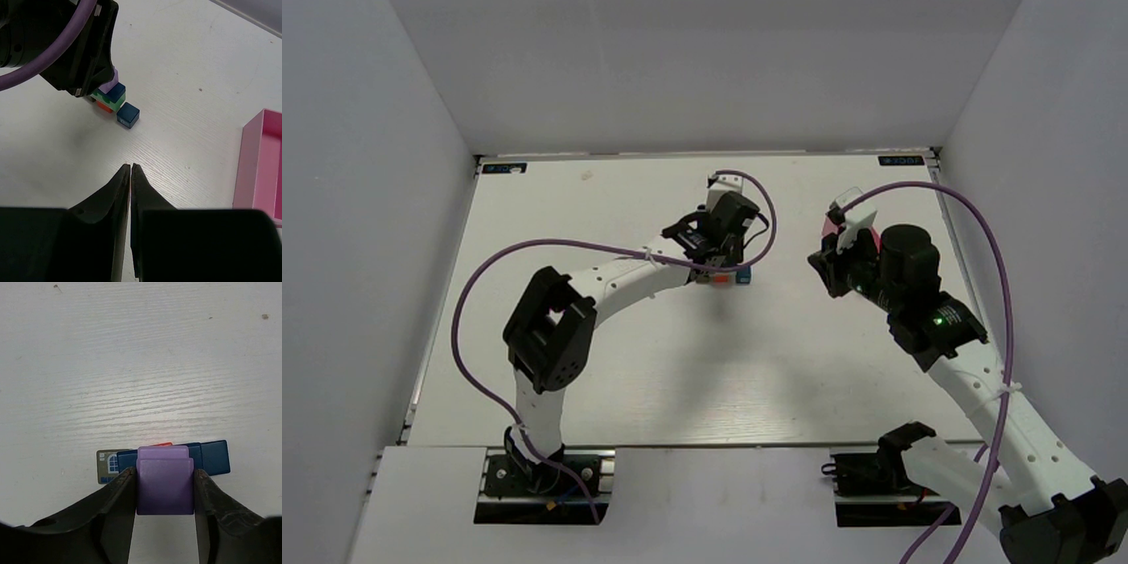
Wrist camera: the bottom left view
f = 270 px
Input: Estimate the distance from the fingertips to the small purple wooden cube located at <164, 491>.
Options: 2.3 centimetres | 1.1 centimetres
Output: 1.1 centimetres
